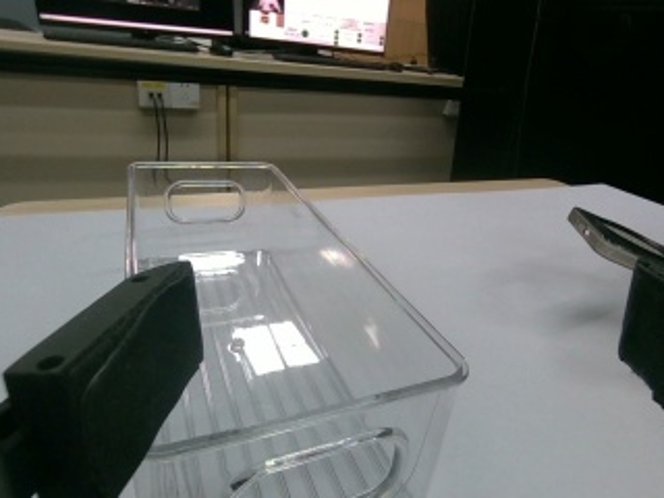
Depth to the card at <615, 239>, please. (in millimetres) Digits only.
270

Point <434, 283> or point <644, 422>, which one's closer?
point <644, 422>

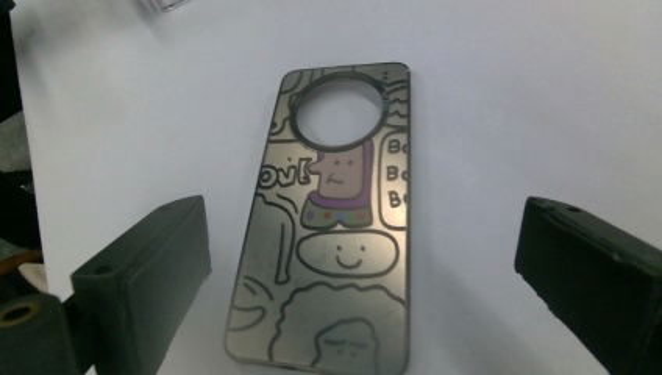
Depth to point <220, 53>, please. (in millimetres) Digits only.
253

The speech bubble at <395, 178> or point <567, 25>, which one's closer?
speech bubble at <395, 178>

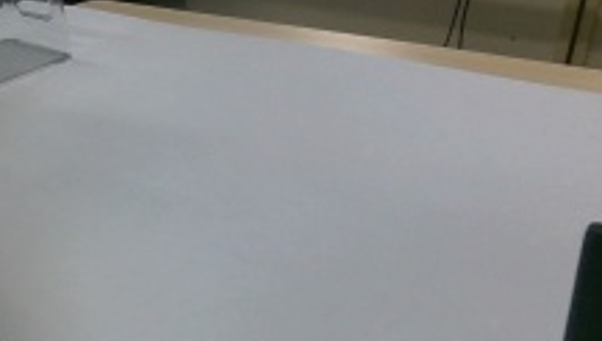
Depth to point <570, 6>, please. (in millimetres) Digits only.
1425

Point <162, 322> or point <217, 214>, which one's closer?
point <162, 322>

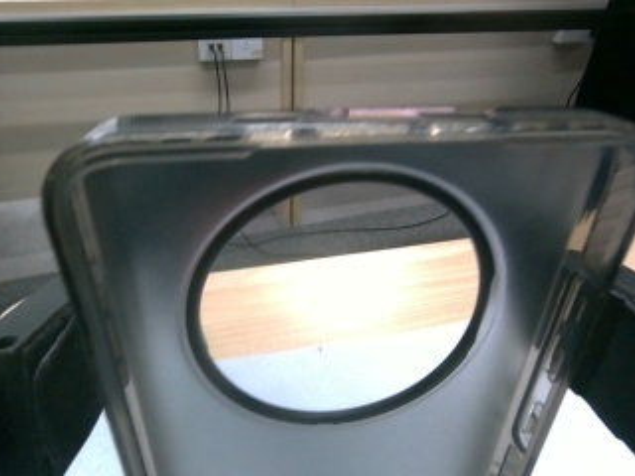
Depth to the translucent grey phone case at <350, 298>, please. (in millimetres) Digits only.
288

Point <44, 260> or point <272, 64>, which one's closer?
point <272, 64>

